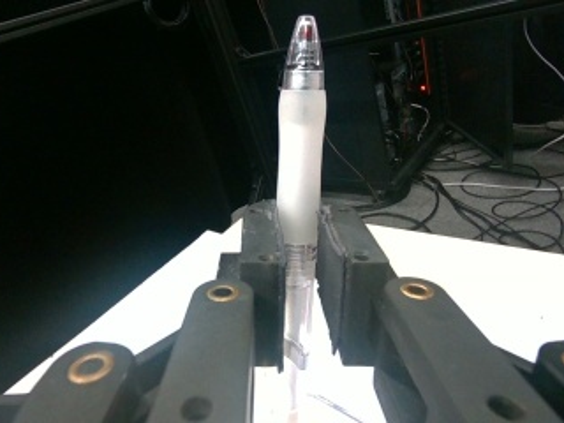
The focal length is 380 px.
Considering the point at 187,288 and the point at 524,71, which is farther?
the point at 524,71

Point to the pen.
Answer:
[300, 159]

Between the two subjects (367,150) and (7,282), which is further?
(367,150)

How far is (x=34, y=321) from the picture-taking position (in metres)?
0.867

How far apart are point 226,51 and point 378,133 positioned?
2.004 feet

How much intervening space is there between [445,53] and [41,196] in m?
1.575

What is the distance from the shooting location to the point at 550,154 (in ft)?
5.114

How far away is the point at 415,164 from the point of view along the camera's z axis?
1.633 meters

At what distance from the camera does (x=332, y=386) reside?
285 mm

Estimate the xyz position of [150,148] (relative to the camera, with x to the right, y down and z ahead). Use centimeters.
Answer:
(-38.2, -18.2, 109.1)

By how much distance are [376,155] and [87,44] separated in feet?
3.373

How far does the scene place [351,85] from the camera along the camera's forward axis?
136.6 centimetres

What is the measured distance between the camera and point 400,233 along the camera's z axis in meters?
0.443

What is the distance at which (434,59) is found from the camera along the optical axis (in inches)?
66.10

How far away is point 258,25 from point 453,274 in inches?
47.59

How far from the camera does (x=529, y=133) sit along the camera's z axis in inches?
66.88

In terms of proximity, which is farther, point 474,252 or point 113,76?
point 113,76

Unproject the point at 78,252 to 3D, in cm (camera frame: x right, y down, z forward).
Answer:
(-51.3, 10.4, 93.6)
